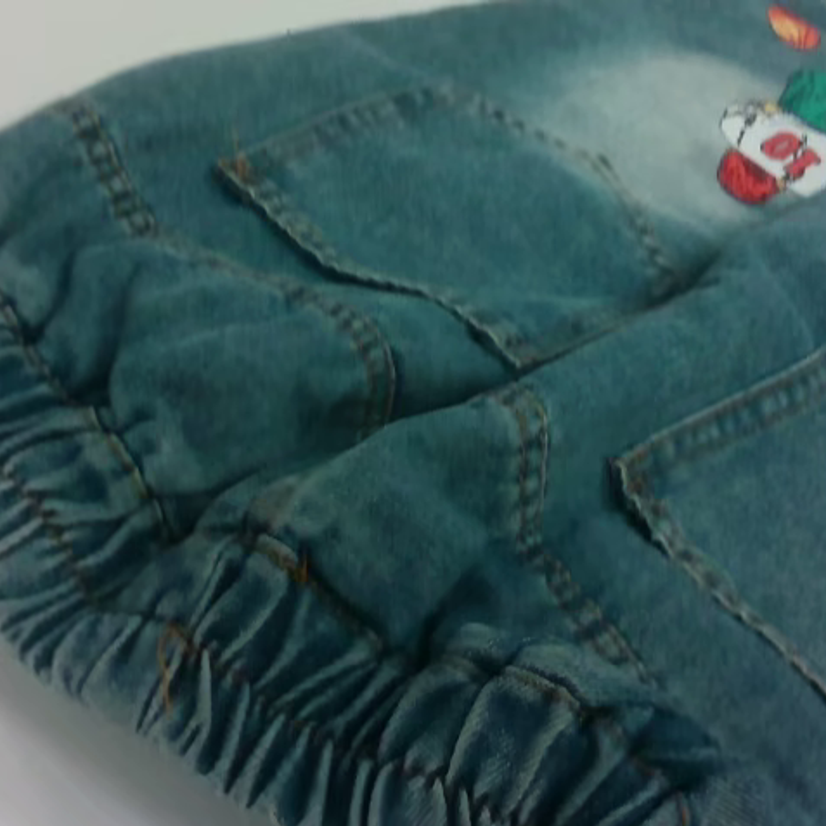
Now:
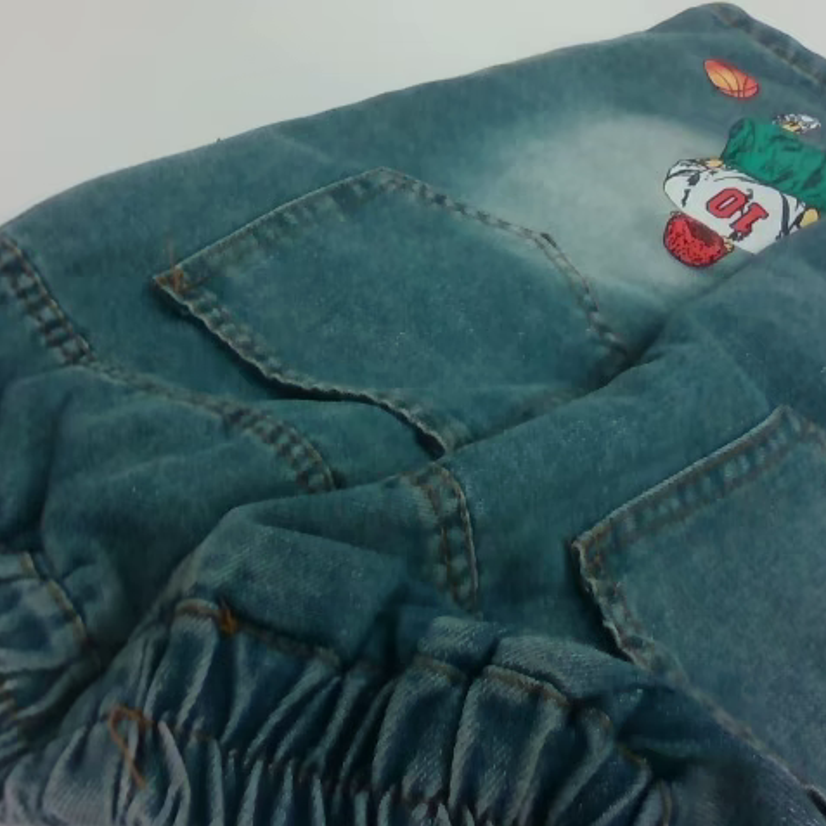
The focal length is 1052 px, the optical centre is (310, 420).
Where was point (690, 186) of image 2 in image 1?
[746, 126]
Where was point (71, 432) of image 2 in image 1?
[140, 300]
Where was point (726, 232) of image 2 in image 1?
[779, 174]
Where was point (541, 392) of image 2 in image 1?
[589, 306]
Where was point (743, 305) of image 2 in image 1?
[792, 239]
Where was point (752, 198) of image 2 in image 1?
[806, 144]
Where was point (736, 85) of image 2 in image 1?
[798, 35]
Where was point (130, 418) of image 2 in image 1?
[194, 289]
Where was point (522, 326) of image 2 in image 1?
[573, 242]
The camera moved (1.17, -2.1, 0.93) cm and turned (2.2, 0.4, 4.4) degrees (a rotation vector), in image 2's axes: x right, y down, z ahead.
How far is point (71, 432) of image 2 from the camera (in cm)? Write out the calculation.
Same point in image 1: (140, 300)
Lens distortion: small
With the camera's turn undone = (140, 300) rotated by (-2.2, -0.4, -4.4) degrees = (126, 354)
Parallax in y = 354 - 432 = -78 px
Pixels from centre = 354 - 420 = -66 px
Depth = (focal length * move down - pixels from centre * move ahead) / parallax = (1052 * (-2.1) - (-66) * 0.93) / (-78) = (-2209.2 - (-61.38)) / (-78) = -2147.82 / (-78) = 27.5 cm
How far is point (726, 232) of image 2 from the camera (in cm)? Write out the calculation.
Same point in image 1: (779, 174)
Lens distortion: small
With the camera's turn undone = (779, 174) rotated by (-2.2, -0.4, -4.4) degrees = (748, 182)
Parallax in y = 182 - 232 = -50 px
Pixels from centre = 182 - 420 = -238 px
Depth = (focal length * move down - pixels from centre * move ahead) / parallax = (1052 * (-2.1) - (-238) * 0.93) / (-50) = (-2209.2 - (-221.34)) / (-50) = -1987.86 / (-50) = 39.8 cm
